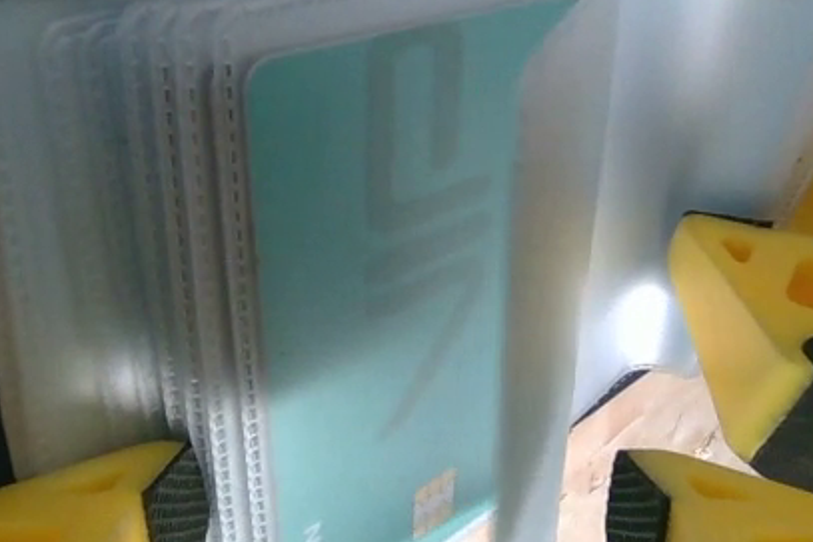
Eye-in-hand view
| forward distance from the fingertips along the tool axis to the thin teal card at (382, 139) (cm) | 1.0 |
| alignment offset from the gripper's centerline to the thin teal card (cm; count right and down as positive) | (-0.3, -4.0) |
